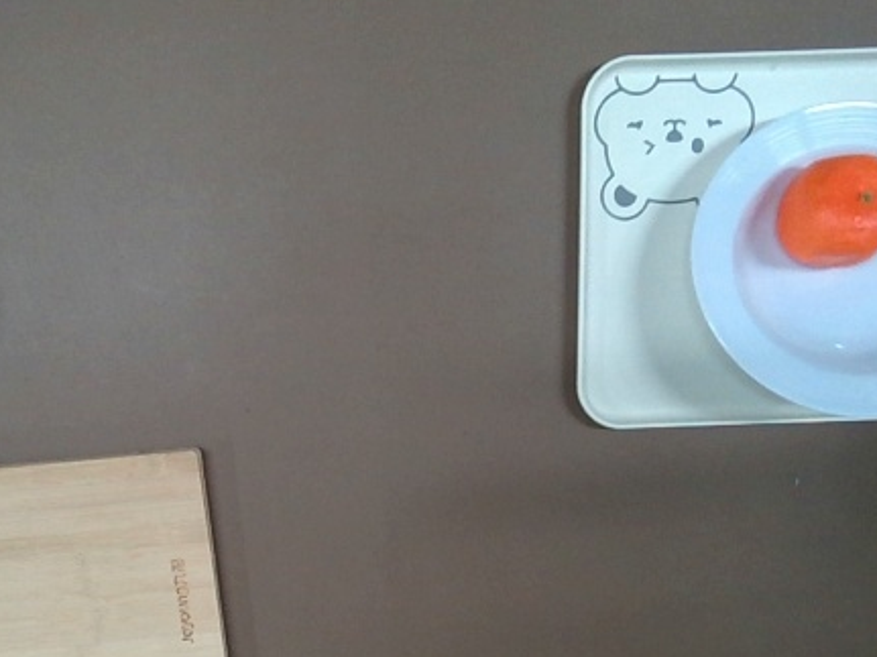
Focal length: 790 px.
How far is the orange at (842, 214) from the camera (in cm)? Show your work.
True size ~ 7.6 cm
Endpoints: (831, 157), (852, 263)
Size in pixels = sqrt((852 - 831)**2 + (263 - 157)**2) = 108 px
Distance = focal length * true size / size in pixels = 790 * 7.6 / 108 = 55.6 cm
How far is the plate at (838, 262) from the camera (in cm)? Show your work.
True size ~ 22.5 cm
Endpoints: (838, 104), (838, 413)
Size in pixels = 413 - 104 = 309 px
Distance = focal length * true size / size in pixels = 790 * 22.5 / 309 = 57.5 cm
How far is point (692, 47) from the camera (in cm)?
55.9
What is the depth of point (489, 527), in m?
0.621
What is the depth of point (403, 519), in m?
0.621
